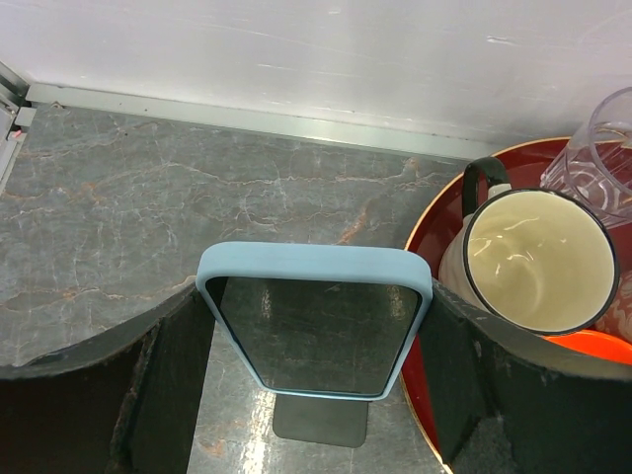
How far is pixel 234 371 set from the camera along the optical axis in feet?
1.006

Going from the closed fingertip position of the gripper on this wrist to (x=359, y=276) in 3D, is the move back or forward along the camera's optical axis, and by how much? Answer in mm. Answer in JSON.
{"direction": "back", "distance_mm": 38}

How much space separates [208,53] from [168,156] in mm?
101

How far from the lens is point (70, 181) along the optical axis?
1.188 feet

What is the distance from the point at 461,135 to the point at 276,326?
290 mm

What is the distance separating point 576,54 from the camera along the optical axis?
251 millimetres

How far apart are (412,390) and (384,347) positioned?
0.473 feet

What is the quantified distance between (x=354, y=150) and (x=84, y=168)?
0.255 m

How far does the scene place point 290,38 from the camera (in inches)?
11.22

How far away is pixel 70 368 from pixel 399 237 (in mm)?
282

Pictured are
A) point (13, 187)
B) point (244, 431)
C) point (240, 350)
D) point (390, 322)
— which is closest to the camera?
point (390, 322)

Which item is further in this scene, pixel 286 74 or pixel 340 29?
pixel 286 74

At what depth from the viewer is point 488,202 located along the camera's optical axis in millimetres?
237

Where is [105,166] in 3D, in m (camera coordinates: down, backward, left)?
(-0.068, -0.364, 0.205)

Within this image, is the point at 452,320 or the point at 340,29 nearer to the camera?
the point at 452,320

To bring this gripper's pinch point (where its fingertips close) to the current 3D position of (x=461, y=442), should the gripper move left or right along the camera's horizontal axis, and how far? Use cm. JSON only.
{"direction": "right", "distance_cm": 3.8}

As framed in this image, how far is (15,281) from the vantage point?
1.113 feet

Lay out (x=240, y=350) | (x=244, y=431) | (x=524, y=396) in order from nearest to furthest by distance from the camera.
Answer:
1. (x=524, y=396)
2. (x=240, y=350)
3. (x=244, y=431)

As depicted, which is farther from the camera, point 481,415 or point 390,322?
point 390,322

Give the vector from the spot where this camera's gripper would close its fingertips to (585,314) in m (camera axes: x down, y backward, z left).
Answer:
(0.025, -0.070, -0.152)

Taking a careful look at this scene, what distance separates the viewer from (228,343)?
313 mm

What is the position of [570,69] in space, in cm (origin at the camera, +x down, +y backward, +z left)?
(-11.6, -26.4, -17.1)

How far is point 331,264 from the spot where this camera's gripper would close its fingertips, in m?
0.039

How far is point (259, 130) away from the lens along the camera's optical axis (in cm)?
36.8

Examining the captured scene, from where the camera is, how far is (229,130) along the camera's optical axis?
36.5 cm

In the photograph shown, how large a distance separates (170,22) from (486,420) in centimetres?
32.7

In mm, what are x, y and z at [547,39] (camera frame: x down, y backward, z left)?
(-127, -245, -145)
